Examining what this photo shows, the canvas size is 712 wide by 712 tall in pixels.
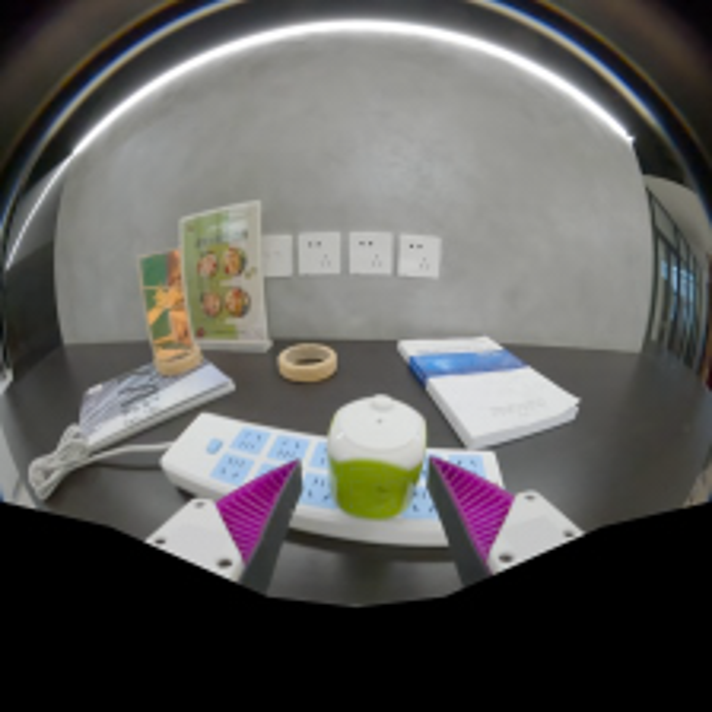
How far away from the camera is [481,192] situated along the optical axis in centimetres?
47.7

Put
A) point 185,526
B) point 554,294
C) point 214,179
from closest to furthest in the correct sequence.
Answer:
point 185,526 → point 214,179 → point 554,294

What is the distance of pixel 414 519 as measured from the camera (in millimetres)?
182

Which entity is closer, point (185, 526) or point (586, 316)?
point (185, 526)

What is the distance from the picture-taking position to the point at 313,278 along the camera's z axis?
55.9 cm

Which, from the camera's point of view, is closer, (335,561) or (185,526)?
(185,526)

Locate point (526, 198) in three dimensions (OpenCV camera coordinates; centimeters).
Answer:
(39.0, -36.0, 47.1)

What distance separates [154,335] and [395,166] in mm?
566

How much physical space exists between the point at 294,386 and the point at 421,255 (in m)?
0.36

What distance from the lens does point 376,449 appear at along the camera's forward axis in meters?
0.14

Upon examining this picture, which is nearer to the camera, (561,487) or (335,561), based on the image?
(335,561)

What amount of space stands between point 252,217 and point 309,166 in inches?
6.34

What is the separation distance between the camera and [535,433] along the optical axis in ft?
1.00

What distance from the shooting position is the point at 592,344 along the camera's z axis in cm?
59.6

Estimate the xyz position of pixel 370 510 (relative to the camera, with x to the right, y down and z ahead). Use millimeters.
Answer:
(9, 99, 159)

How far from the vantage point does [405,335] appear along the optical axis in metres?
0.60

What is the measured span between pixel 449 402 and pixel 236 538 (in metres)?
0.32

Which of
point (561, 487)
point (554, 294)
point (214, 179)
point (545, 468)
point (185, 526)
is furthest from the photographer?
point (554, 294)

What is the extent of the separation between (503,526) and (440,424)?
27.3 centimetres

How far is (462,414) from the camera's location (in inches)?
12.77

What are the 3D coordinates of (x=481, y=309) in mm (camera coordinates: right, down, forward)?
(281, -102, 576)

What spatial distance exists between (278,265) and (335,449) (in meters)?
0.49

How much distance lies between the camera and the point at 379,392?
41.4 centimetres
